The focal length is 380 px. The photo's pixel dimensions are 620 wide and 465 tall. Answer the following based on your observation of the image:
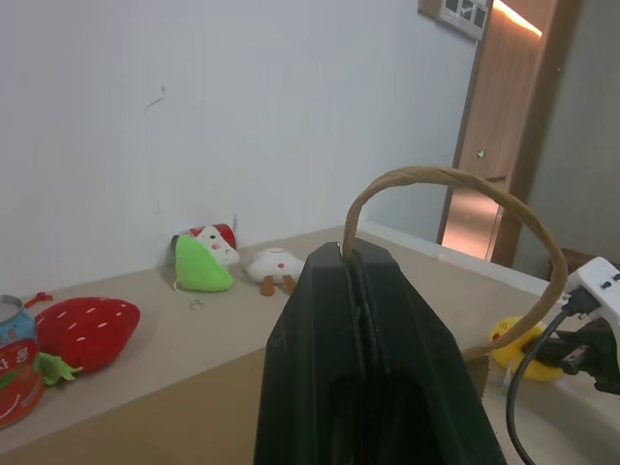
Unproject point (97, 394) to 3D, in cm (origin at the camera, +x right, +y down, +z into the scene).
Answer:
(-18.5, 14.0, 33.4)

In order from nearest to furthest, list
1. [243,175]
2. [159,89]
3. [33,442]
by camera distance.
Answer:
[33,442]
[159,89]
[243,175]

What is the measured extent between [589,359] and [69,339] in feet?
1.474

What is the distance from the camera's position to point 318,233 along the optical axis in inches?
32.25

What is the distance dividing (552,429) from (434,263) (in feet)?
1.394

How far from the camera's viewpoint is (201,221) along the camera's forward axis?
0.614m

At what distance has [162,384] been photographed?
0.355 meters

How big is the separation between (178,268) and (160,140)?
182 millimetres

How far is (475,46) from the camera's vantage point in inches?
43.64

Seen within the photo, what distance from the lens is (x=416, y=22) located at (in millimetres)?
876

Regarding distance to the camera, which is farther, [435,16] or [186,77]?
[435,16]

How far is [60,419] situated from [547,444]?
0.399 meters

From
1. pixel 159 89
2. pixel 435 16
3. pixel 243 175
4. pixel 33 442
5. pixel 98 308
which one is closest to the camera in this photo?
pixel 33 442

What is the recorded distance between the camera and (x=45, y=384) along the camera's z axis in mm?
317

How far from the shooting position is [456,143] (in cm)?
119.1

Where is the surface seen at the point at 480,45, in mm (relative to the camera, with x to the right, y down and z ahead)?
(500, -556, 1118)

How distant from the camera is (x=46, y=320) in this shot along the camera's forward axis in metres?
0.335

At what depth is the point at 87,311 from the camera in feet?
1.155

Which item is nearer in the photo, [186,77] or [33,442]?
[33,442]

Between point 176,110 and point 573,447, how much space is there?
23.07 inches

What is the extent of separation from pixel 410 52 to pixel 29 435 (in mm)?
945

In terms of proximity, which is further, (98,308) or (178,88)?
(178,88)

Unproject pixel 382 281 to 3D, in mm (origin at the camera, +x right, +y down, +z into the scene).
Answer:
(13, 9, 72)
